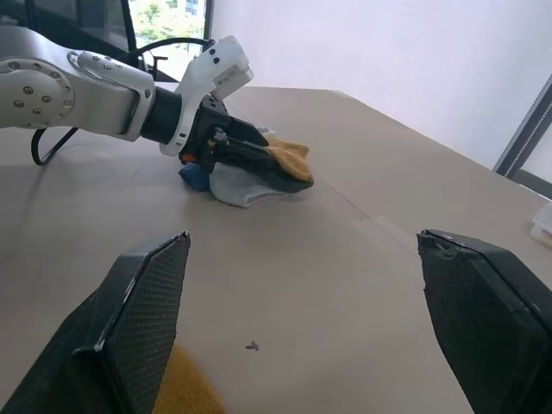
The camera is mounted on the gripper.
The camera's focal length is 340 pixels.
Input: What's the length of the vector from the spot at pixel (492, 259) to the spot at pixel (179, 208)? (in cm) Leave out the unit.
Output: 29.1
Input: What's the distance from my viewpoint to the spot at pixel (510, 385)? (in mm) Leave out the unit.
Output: 62
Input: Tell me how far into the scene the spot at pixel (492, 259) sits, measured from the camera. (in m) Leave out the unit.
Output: 0.072
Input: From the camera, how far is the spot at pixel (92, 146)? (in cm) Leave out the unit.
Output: 38.4
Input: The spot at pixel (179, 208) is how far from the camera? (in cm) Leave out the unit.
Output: 32.9
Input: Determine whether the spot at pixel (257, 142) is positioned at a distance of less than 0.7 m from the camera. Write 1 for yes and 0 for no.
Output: 1
